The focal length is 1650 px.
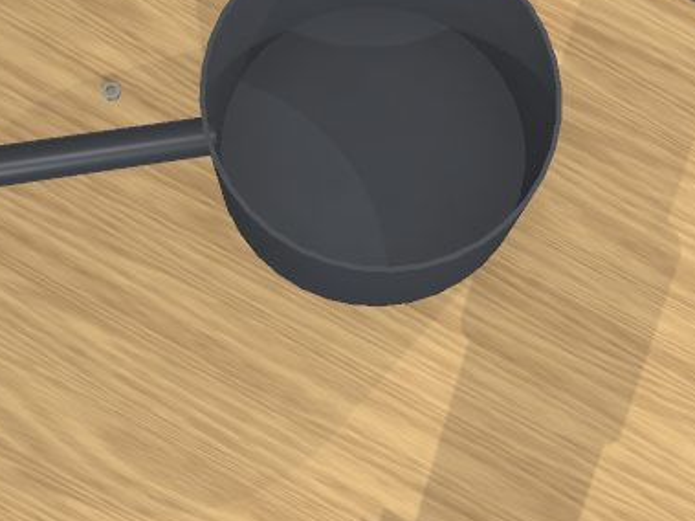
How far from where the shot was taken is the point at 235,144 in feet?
3.34

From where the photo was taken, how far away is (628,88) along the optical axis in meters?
1.04

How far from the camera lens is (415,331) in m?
1.00

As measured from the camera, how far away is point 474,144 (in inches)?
40.24

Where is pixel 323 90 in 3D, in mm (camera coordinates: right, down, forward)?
(-15, -105, 1027)

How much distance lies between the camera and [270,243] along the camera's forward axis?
92.0cm

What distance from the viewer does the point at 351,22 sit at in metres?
1.04

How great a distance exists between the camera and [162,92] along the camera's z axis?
102.8 cm

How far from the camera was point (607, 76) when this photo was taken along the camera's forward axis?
1.04 meters

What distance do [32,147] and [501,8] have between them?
11.02 inches

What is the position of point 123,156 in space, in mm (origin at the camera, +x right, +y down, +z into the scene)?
(-119, -55, 894)

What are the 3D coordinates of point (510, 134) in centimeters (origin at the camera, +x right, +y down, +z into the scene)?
(10.2, -7.8, 102.4)

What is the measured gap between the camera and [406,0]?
102.4 centimetres
